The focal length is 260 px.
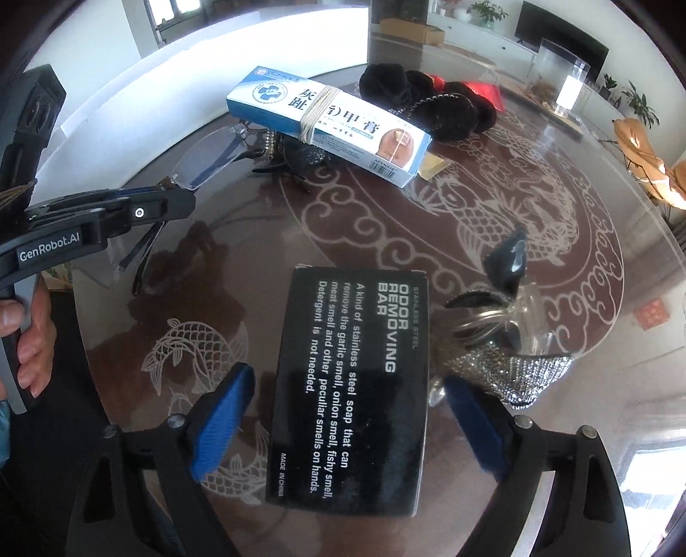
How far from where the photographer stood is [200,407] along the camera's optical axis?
0.077 metres

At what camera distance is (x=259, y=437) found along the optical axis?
0.117 meters

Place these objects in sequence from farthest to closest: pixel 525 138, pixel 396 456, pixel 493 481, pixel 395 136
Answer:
pixel 525 138 → pixel 395 136 → pixel 493 481 → pixel 396 456

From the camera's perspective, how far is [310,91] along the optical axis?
0.143 metres

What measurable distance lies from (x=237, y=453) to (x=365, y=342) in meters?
0.094

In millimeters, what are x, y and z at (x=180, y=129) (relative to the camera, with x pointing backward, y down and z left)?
(-195, -173, 174)

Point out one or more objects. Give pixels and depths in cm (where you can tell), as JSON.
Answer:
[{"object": "glasses", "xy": [210, 159]}, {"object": "glittery bow", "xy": [515, 373]}, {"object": "blue-and-white ointment box", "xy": [330, 129], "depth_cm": 14.5}, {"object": "dark clip", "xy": [510, 257]}]

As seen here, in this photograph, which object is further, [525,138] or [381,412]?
[525,138]

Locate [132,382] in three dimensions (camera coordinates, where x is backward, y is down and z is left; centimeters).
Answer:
(-12.6, 5.8, 14.3)

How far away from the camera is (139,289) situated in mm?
151

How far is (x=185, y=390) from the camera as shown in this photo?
0.413 ft

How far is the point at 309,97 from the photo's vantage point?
0.470 feet

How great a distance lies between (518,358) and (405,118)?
21.3 centimetres

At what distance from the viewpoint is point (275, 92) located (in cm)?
13.8

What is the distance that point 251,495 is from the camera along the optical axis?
10.4 cm

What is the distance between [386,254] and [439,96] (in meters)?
0.161

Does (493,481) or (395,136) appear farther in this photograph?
(395,136)

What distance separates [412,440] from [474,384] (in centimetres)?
3.3
